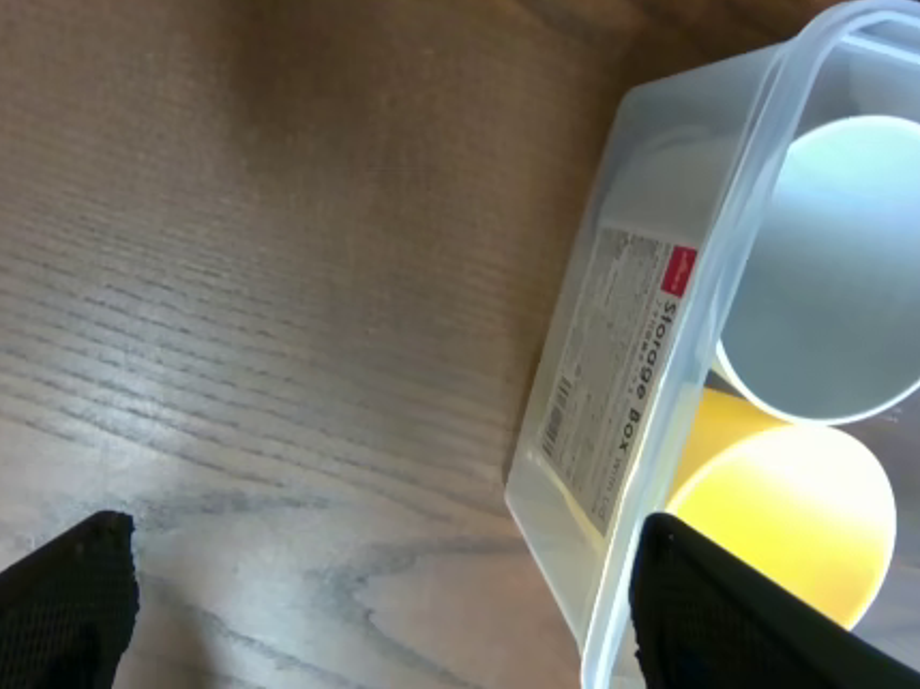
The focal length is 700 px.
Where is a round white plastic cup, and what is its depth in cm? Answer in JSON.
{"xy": [852, 303], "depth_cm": 20.3}
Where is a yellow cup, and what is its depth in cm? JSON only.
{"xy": [781, 492], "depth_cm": 18.9}
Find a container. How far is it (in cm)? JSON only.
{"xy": [891, 56], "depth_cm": 15.6}
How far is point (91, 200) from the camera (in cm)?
22.1
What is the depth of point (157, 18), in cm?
21.2
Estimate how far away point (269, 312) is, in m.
0.239
